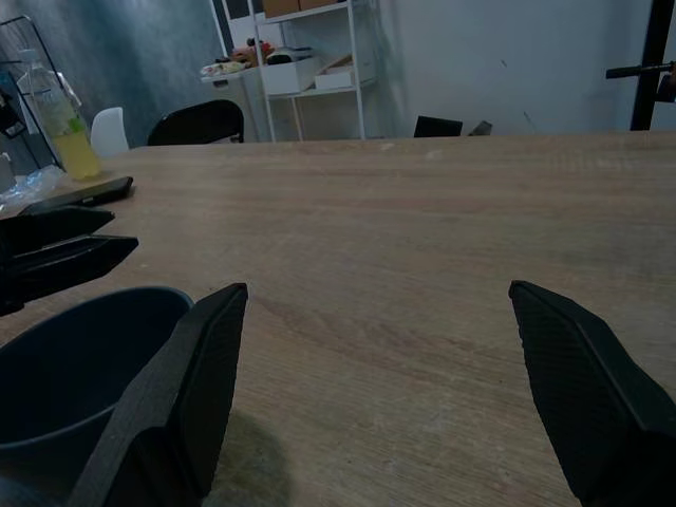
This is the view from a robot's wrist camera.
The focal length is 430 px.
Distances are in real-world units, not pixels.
What distance separates pixel (293, 406) from pixel (477, 438)? Round it. Write numbers in words.
=> Eight centimetres
Looking at this photo, is pixel (110, 198) or pixel (514, 278) farther from where the picture was taken?
=> Pixel (110, 198)
How long would a straight line from pixel (514, 278) to pixel (281, 457) be? Round it. Write numbers in words.
=> Sixteen centimetres
Work out how much farther pixel (227, 247) lies from the camera than pixel (477, 438) does. Round it. Write numbers in words.
=> Twenty-one centimetres
Distance of pixel (281, 457) from the lens? Round it. Write numbers in words.
=> Seventeen centimetres
Which is closer to where the photo was taken from, pixel (293, 406) or pixel (180, 485)?
=> Pixel (180, 485)
I'm wondering how far pixel (180, 485) is from pixel (227, 247). Round it. Write numbers in words.
=> Thirty-one centimetres
